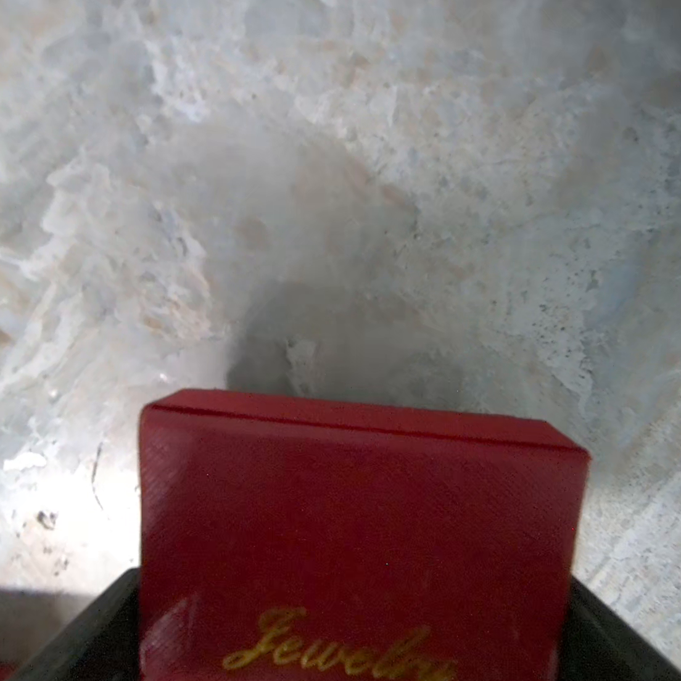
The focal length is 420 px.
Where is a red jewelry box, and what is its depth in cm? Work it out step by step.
Location: (361, 533)
Endpoints: (141, 559), (572, 560)
Span in pixels = √((572 - 141)² + (560 - 559)²) = 431 px
Real span ≈ 8.0 cm
Depth = focal length · real span / span in pixels = 420 · 8.0 / 431 = 7.8 cm
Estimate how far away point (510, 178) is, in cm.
11.0
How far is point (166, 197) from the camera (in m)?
0.105
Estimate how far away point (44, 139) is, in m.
0.101
